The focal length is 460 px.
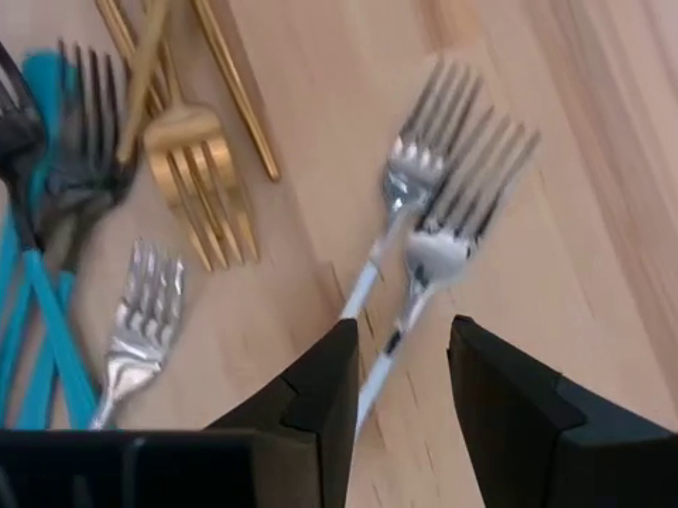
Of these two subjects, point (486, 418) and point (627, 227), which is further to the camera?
point (627, 227)

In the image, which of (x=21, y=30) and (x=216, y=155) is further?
(x=21, y=30)

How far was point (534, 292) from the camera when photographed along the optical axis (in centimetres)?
17.2

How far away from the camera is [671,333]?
170mm

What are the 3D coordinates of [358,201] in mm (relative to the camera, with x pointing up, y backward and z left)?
(20, -176, -8)

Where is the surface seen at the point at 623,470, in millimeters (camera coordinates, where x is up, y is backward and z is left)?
(-23, -46, -30)

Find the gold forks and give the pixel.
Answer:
[194,160]

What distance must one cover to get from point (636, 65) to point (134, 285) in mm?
217

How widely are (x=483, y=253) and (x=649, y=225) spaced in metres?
0.069

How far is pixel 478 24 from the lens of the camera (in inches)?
7.20

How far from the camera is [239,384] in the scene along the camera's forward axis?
0.169m

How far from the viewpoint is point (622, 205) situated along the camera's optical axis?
0.575 feet

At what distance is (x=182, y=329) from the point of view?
6.72 inches

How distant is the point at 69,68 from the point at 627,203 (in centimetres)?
22.2

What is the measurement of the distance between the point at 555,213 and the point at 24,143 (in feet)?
0.660

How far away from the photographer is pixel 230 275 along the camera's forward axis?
17.3 centimetres

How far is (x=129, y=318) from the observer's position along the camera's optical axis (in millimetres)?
170

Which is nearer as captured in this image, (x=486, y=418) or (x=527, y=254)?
(x=486, y=418)
